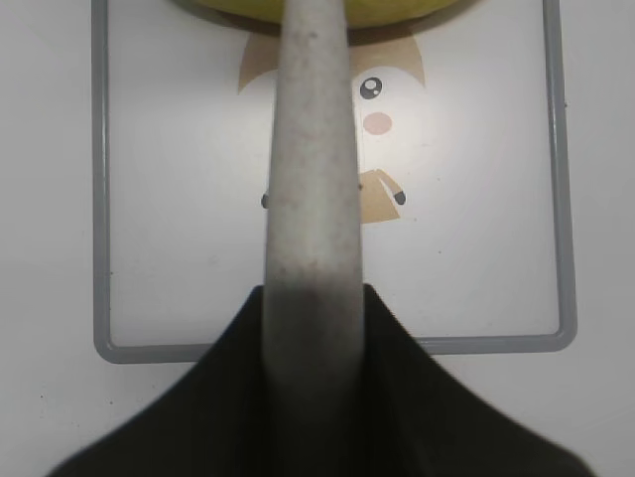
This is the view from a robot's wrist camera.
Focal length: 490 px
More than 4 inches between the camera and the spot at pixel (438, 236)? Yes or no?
yes
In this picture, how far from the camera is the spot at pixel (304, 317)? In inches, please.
3.4 inches
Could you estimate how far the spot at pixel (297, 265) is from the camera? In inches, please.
3.4 inches
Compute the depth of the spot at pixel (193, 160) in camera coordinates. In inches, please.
9.2 inches
